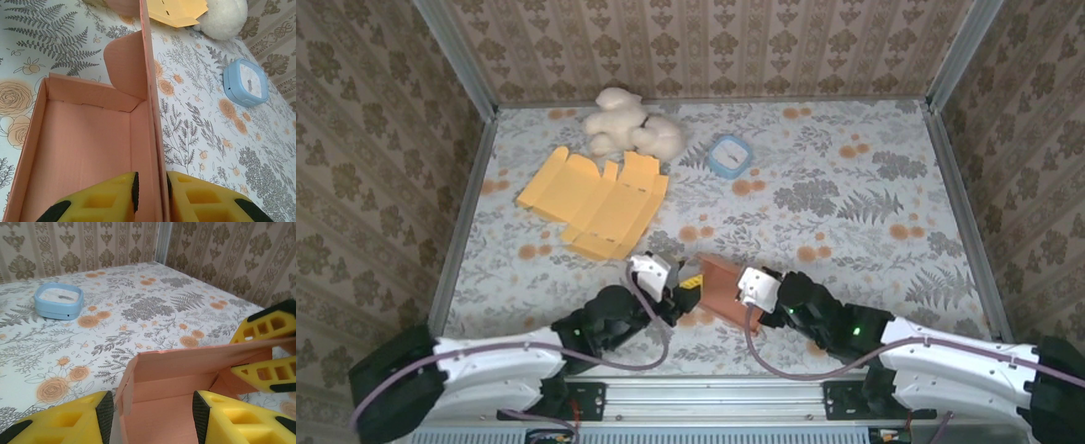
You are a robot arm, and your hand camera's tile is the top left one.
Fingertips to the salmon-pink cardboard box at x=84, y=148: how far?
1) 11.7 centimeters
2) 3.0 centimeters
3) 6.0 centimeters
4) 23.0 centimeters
1
